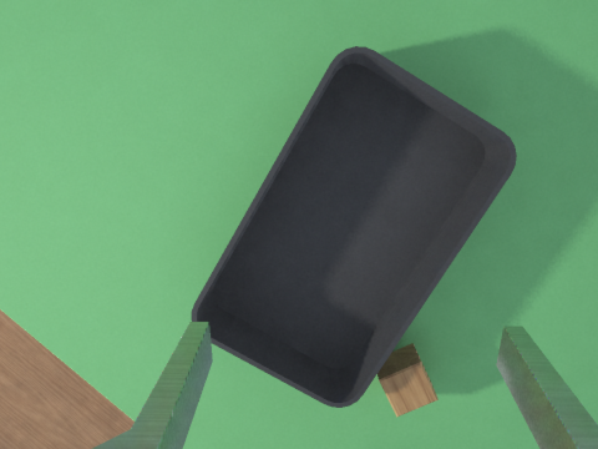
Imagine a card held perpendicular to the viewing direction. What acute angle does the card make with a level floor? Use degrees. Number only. 12
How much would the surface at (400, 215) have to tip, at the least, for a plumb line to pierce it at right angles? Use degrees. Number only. 0
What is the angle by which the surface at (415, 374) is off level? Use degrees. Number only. 1
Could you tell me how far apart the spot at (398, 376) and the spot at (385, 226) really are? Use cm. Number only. 10.1
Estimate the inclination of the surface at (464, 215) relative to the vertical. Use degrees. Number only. 0
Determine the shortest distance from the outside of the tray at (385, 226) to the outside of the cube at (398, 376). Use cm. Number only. 1.0
